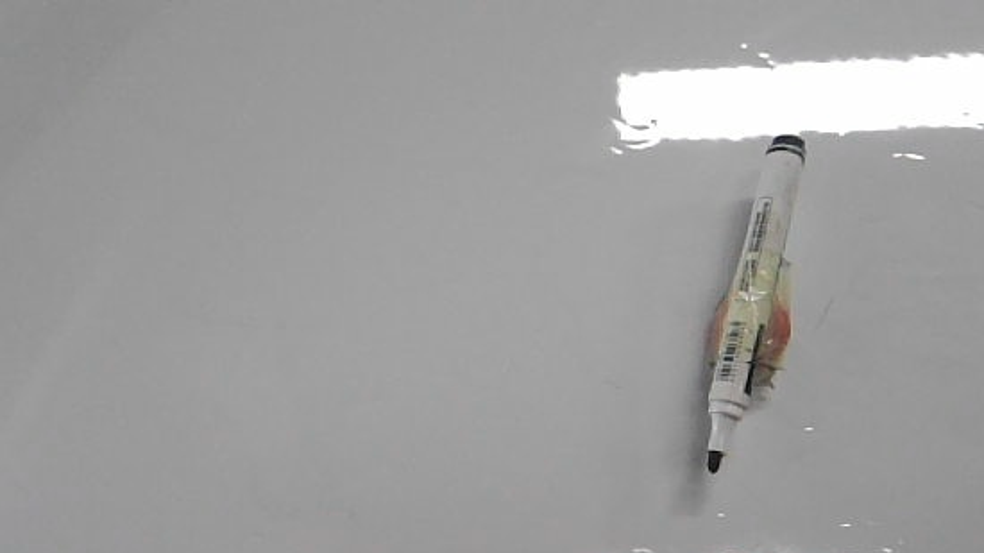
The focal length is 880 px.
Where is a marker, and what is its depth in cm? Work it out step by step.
Position in the image: (752, 321)
Opposite edges: (723, 300), (785, 306)
Size in the image = √((785 - 723)² + (306 - 300)²) = 62 px
Real size ≈ 2.4 cm
Distance from the camera = focal length · real size / size in the image = 880 · 2.4 / 62 = 34.1 cm
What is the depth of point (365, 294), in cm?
36.3
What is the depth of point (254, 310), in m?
0.36
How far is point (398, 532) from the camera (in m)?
0.33
